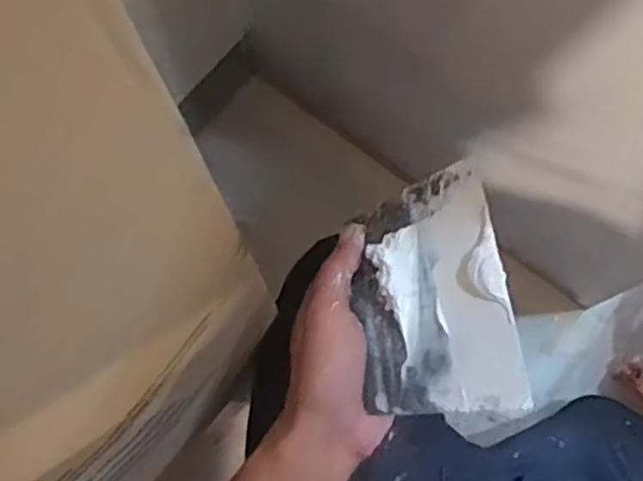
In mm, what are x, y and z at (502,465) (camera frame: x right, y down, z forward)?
(165, 205, 618)

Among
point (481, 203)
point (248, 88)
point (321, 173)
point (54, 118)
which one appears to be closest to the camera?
point (54, 118)

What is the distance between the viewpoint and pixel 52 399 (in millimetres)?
286

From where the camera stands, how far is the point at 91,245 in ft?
0.755

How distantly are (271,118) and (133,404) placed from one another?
664 millimetres

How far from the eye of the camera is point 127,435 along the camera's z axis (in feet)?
1.461

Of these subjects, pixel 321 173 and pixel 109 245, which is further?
pixel 321 173

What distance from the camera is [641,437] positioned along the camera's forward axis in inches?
28.62

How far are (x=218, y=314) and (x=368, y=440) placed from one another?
0.434 feet

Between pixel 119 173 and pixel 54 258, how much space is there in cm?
3.5

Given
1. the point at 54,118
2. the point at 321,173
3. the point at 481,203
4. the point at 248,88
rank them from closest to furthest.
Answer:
1. the point at 54,118
2. the point at 481,203
3. the point at 248,88
4. the point at 321,173

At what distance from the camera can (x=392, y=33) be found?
0.680 metres

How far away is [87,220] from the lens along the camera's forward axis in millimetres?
224

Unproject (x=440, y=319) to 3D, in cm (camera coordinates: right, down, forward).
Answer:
(6.5, 4.3, 36.8)

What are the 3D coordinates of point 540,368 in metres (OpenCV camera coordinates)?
(0.287, 0.168, 0.888)

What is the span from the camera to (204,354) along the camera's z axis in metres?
0.477

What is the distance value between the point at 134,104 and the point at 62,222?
46 millimetres

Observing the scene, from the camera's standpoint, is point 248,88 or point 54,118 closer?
point 54,118

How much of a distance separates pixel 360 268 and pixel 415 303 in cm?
4.0

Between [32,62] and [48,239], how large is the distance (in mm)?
55

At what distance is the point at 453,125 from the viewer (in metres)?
0.756

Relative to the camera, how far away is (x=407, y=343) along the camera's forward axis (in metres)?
0.375

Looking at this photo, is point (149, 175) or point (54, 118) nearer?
point (54, 118)
